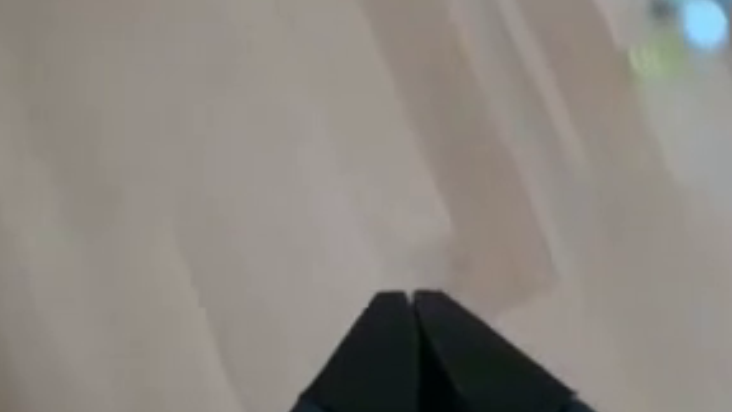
Q1. Compute the depth of the surface at (468, 6) in camera coordinates.
A1. 19.0 inches.

Q2. Can you tell me which is farther away, the surface at (44, 281) or the surface at (667, 227)?
A2. The surface at (667, 227).

Q3. Guess how far the surface at (3, 314) is from the lens.
A3. 15.0 inches.

Q4. Checking: how far is the surface at (468, 6) from the surface at (463, 209)?
A4. 4.8 inches.

Q5. How far back from the lens is the surface at (199, 179)?
A5. 16.5 inches.

